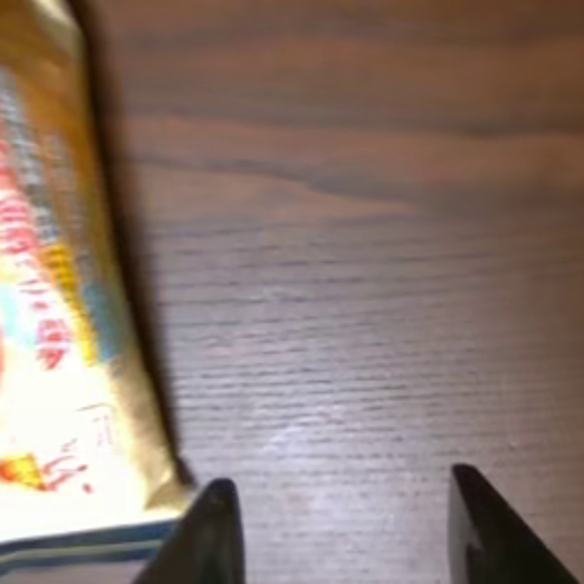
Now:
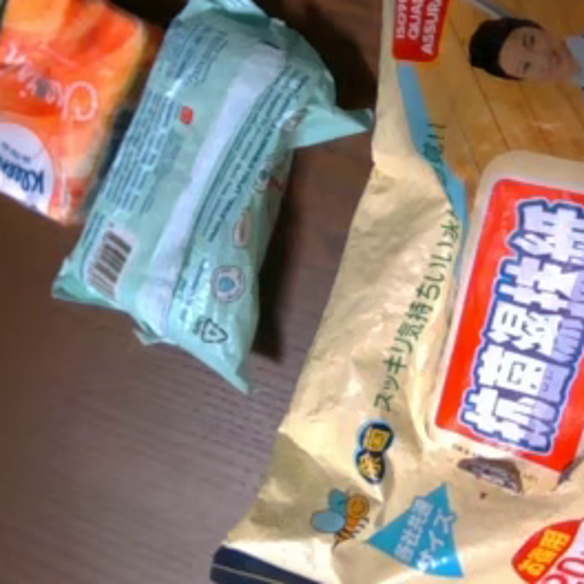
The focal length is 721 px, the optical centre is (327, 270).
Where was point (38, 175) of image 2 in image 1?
out of view
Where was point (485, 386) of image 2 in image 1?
out of view
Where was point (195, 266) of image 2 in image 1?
out of view
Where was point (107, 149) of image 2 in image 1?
out of view
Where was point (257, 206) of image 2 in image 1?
out of view
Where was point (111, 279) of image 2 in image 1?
out of view
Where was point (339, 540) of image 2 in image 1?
out of view
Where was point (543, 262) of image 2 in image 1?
out of view
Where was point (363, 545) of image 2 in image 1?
out of view
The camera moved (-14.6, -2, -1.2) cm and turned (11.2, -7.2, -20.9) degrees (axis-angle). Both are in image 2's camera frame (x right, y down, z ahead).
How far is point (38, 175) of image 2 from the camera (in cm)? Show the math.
Match in image 1: out of view, so can't triangulate
Depth by eye ≈ 23.9 cm
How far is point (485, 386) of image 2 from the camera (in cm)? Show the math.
Match in image 1: out of view, so can't triangulate
Depth by eye ≈ 20.9 cm
